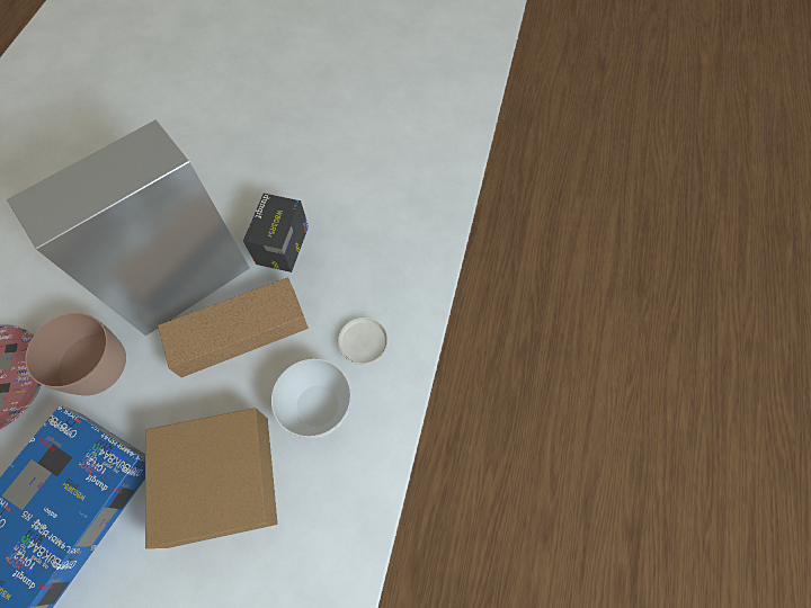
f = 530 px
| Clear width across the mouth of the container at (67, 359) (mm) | 85 |
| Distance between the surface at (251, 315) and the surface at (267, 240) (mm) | 93 |
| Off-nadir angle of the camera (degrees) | 24 |
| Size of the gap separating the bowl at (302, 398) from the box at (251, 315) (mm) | 54 |
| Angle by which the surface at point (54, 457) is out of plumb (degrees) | 90 |
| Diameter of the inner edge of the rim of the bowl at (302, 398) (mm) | 84 |
